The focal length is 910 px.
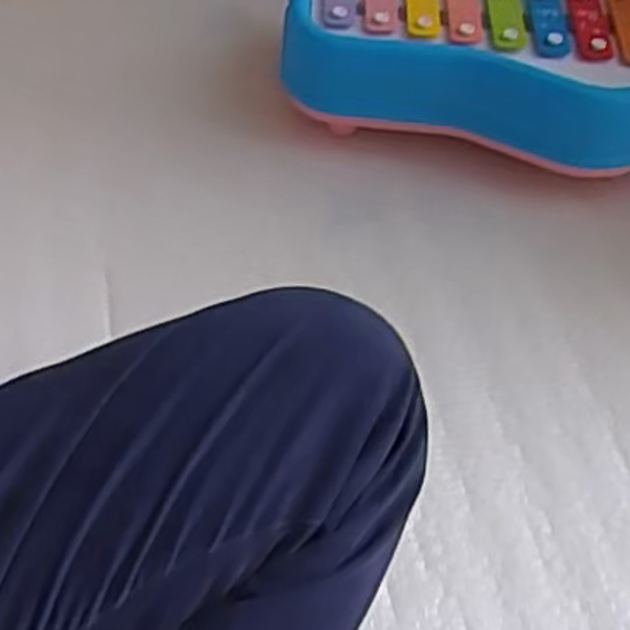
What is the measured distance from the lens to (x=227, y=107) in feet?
2.643

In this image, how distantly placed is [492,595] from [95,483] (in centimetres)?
26.9

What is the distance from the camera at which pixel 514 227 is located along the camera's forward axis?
0.711 m

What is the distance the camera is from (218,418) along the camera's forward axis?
374 millimetres

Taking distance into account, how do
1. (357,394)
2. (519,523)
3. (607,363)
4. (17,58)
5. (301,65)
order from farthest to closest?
1. (17,58)
2. (301,65)
3. (607,363)
4. (519,523)
5. (357,394)

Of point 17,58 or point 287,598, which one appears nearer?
point 287,598

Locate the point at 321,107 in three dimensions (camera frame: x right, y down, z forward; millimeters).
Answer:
(6, -169, 740)

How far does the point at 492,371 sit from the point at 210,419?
30.8 cm

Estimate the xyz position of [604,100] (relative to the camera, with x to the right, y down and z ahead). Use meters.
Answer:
(0.219, -0.163, 0.688)

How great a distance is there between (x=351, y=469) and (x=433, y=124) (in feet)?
1.379

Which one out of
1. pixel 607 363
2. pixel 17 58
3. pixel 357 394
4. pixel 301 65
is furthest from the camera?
pixel 17 58

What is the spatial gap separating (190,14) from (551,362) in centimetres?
48.5

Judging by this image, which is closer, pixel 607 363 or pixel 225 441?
pixel 225 441

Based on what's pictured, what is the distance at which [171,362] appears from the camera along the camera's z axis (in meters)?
0.399

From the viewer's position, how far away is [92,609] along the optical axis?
13.72 inches

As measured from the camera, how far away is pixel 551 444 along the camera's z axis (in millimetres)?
598

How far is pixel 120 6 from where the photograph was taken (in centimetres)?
85.5

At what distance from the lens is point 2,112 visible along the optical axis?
84.7cm

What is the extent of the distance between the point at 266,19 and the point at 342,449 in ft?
2.002

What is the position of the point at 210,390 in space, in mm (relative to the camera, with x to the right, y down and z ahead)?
(-44, 31, 381)

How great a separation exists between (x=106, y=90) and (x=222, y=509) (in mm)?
575

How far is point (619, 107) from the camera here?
0.687 meters

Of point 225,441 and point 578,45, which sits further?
point 578,45
